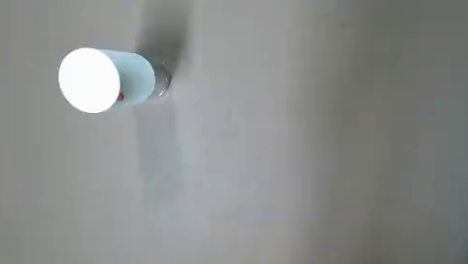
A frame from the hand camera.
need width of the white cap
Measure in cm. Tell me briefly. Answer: In reality, the white cap is 5.9 centimetres wide.
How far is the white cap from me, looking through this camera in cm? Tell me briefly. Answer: In this image, the depth of the white cap is roughly 34.4 centimetres.
